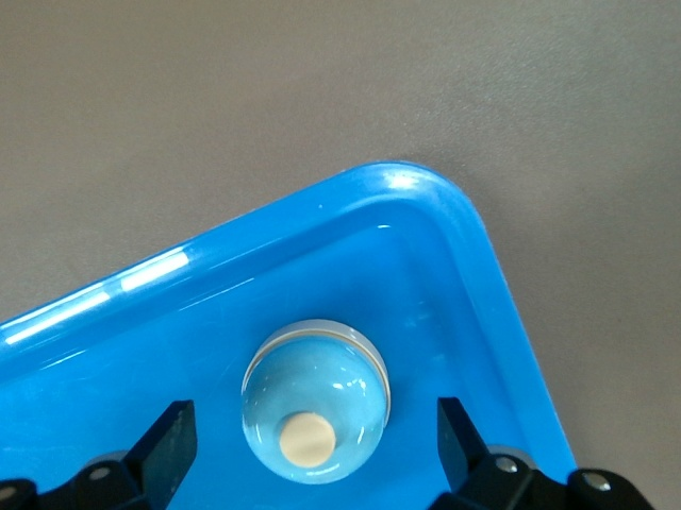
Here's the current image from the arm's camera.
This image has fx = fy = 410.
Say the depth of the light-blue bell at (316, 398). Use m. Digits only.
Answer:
0.147
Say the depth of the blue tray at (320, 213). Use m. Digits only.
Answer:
0.144
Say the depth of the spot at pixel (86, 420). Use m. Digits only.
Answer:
0.190
